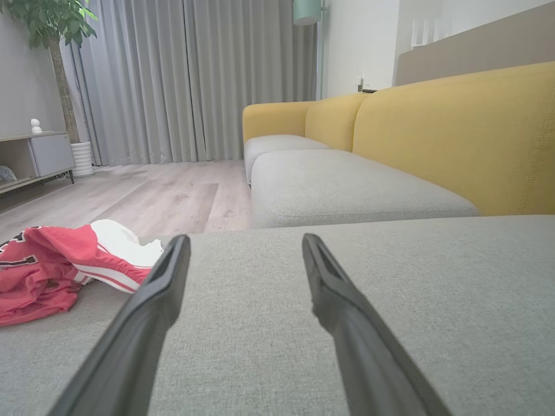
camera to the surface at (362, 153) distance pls 161.6 cm
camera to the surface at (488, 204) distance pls 81.3 cm
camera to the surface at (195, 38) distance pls 328.3 cm
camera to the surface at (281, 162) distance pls 123.5 cm
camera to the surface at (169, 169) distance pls 314.5 cm
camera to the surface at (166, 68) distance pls 332.5 cm
